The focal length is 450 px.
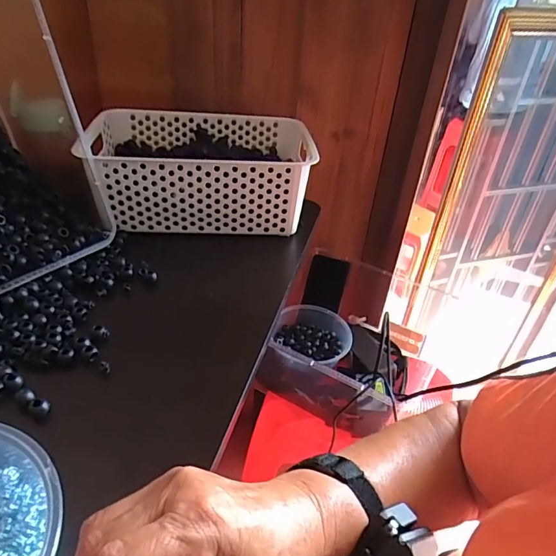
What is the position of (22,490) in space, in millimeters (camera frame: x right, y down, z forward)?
(-172, 143, 296)

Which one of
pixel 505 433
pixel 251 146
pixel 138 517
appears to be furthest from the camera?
pixel 251 146

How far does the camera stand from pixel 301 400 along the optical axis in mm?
731

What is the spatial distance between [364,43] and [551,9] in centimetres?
28.5

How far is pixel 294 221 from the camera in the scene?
63.3 centimetres

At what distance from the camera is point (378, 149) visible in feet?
2.75

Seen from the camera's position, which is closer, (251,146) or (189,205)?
(189,205)

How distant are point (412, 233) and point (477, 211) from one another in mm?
803

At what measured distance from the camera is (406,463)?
12.50 inches

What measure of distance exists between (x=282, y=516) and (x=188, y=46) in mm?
695

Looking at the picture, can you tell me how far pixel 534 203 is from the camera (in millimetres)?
860

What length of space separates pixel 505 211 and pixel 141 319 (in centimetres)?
69.3

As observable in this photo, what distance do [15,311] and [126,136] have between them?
1.163 feet

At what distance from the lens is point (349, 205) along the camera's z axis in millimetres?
889

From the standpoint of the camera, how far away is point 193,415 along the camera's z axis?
587mm

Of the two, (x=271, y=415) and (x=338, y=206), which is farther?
(x=338, y=206)

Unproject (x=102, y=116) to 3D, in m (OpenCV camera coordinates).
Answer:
(-0.254, -0.233, 0.655)

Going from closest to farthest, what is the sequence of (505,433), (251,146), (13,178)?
(505,433) → (13,178) → (251,146)

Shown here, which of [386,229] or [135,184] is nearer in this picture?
[135,184]

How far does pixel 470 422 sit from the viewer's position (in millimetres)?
338

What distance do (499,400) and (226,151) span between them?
1.804ft

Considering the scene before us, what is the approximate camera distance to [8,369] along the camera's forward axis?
1.288 ft

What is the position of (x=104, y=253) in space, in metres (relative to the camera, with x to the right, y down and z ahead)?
(-0.214, -0.030, 0.553)
